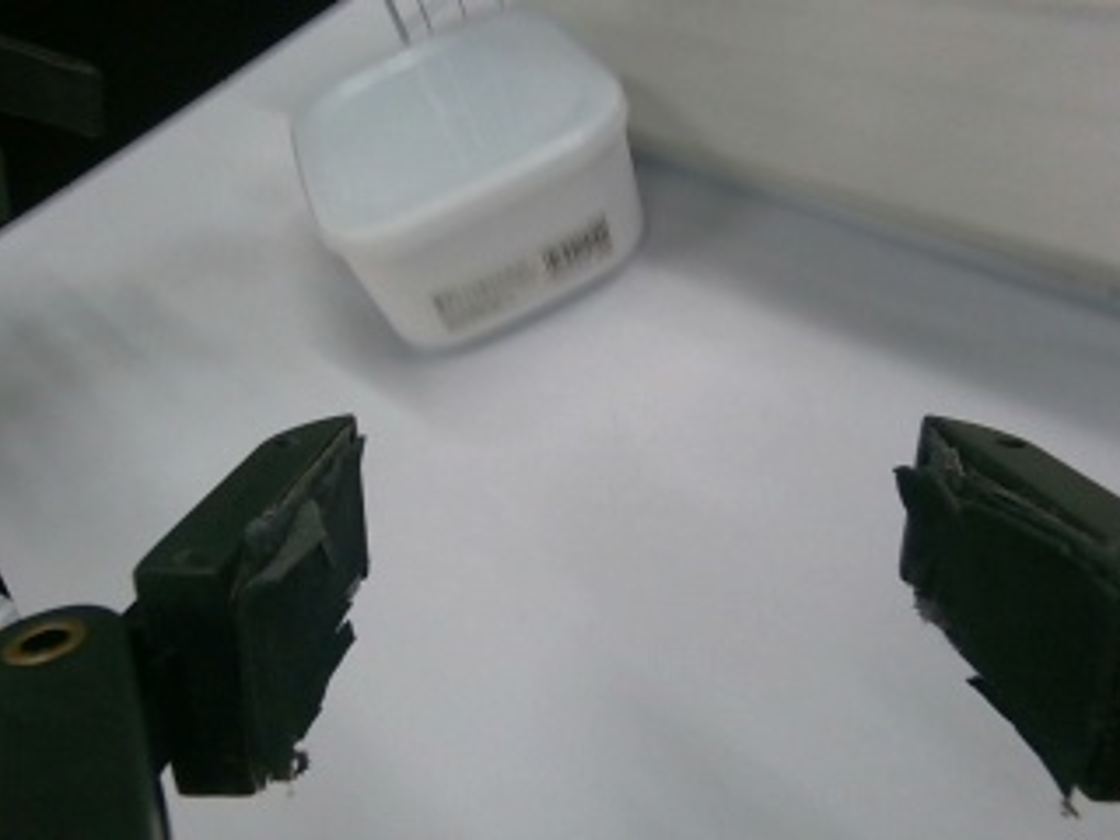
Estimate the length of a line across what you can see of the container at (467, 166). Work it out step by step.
True size ≈ 10.7 cm
Edge pixels: (331, 250), (625, 102)
Size in pixels = √((625 - 331)² + (250 - 102)²) = 329 px
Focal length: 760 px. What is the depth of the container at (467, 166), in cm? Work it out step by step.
Depth = focal length × true size / size in pixels = 760 × 10.7 / 329 = 24.7 cm
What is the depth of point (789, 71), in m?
0.318
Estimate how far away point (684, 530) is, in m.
0.222
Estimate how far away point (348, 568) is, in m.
0.090
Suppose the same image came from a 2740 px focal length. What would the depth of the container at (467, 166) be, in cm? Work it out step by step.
Depth = focal length × true size / size in pixels = 2740 × 10.7 / 329 = 89.1 cm
